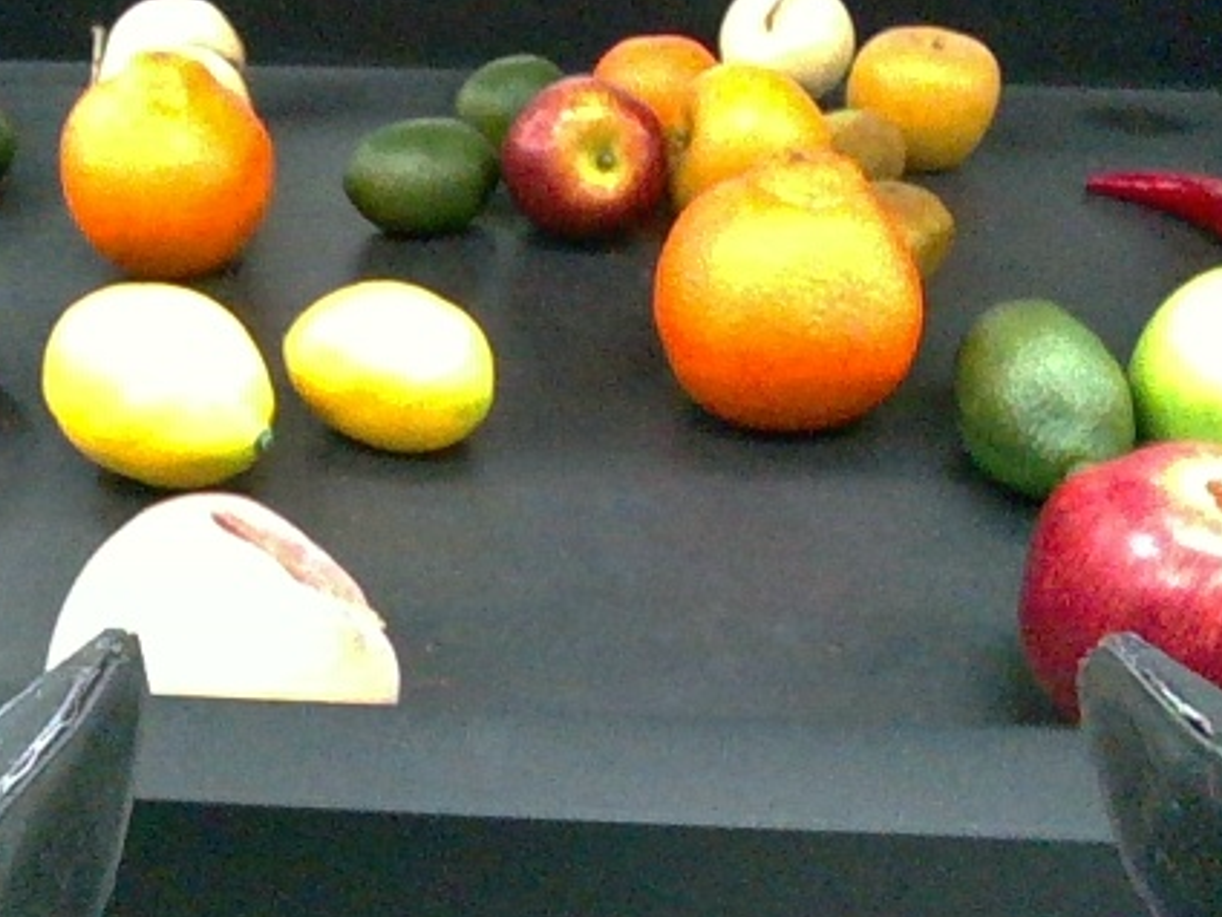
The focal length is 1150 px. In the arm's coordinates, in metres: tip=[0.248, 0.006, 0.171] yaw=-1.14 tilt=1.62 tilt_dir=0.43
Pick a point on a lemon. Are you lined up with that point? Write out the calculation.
Lemon: pixel (159, 379)
Where the gripper would land if it went straight down: below the image
Gap right in the image: about -0.126 m
Gap up in the image: about 0.264 m
Image right, in the arm's axes = (cos(yaw), sin(yaw)) = (cos(-1.14), sin(-1.14)) = (0.418, -0.909)
Image up, in the arm's axes = (-sin(yaw), cos(yaw)) = (0.909, 0.418)
Move = gap right * image right + gap up * image up = -0.126 * (0.418, -0.909) + 0.264 * (0.909, 0.418) = (0.187, 0.225) m
Target = tip + move = (0.248, 0.006) + (0.187, 0.225) = (0.435, 0.231) m
Distance to move = sqrt(0.187^2 + 0.225^2) = 0.293 m
Lined up (within 0.02 m)? 0.293 >= 0.02, so no
